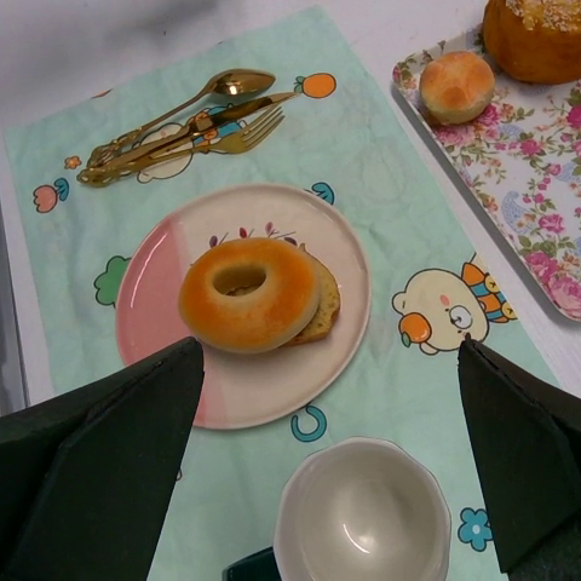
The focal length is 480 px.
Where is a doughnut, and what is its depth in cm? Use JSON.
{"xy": [257, 321], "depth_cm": 30.8}
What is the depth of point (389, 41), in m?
0.478
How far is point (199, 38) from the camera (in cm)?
51.2
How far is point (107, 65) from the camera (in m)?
0.512
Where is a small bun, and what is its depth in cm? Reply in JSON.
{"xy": [455, 81], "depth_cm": 40.2}
